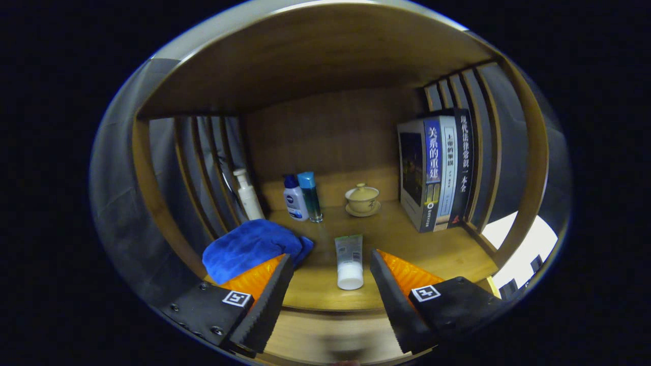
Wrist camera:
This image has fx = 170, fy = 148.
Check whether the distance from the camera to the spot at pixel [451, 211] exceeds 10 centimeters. Yes.
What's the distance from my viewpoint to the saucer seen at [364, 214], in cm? 39.7 centimeters.
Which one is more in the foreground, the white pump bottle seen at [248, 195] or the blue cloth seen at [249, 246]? The blue cloth.
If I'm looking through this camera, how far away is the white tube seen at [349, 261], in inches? 9.0 inches.
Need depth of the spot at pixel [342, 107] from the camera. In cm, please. 39.7 centimeters.
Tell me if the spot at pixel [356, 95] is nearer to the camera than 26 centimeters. No.
